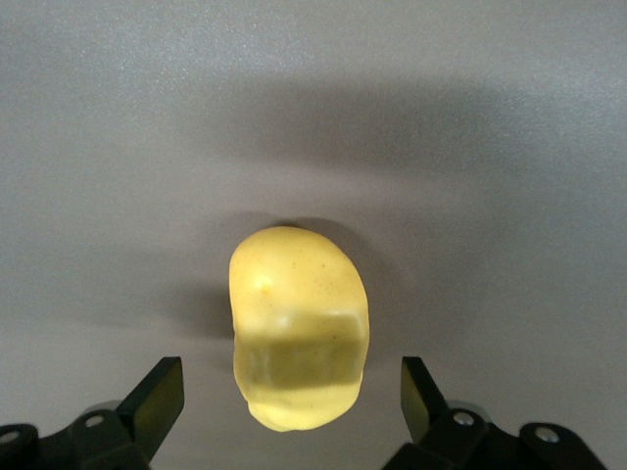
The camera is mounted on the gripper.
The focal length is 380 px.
(1) How far is the yellow potato from the end of the gripper fingers?
Solution: Around 2.0 in
